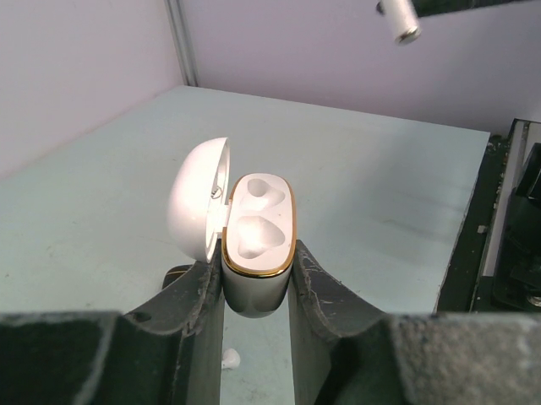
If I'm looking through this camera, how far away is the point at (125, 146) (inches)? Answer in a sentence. Its depth is about 26.9 inches.
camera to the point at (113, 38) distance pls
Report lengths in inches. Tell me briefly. Roughly 29.1 inches from the viewpoint.
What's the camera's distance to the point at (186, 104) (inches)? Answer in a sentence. It's roughly 32.1 inches from the lens.
